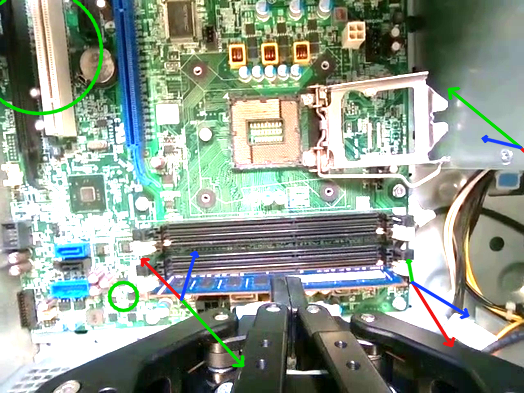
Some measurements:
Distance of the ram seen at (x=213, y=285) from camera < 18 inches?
Yes.

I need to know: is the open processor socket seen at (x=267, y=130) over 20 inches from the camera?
No.

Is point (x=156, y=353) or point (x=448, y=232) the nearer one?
point (x=156, y=353)

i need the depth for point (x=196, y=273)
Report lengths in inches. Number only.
7.8

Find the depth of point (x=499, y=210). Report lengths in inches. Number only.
8.3

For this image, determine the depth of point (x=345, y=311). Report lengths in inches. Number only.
8.2

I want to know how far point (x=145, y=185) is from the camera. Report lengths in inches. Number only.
7.7

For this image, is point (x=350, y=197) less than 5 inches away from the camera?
No.

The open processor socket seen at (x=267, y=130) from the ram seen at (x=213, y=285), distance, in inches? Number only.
3.8

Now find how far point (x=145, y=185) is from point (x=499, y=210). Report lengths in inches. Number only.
9.0

